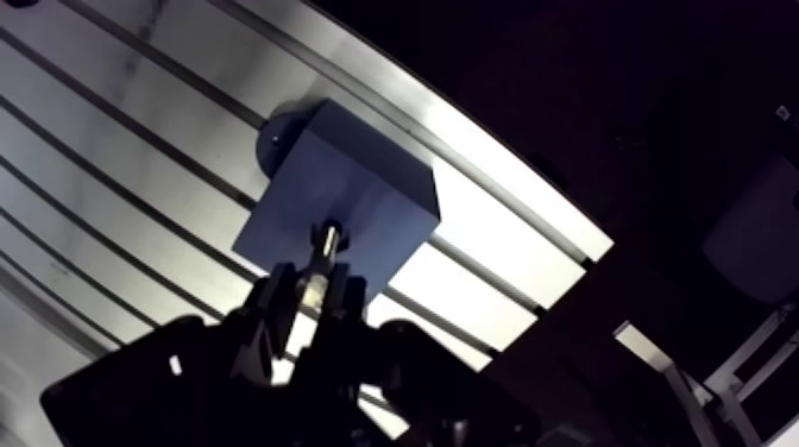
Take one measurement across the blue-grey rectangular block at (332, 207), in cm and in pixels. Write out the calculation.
Physical size ~ 7.3 cm
Opposite edges: (277, 172), (410, 256)
Size in the image = sqrt((410 - 277)**2 + (256 - 172)**2) = 157 px
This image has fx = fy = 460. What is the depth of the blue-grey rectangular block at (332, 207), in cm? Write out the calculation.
Depth = focal length * physical size / size in the image = 460 * 7.3 / 157 = 21.4 cm
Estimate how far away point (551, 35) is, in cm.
104.1
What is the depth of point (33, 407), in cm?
40.2
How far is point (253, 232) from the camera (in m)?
0.21
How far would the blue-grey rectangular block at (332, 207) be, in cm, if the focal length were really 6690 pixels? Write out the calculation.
Depth = focal length * physical size / size in the image = 6690 * 7.3 / 157 = 311.1 cm
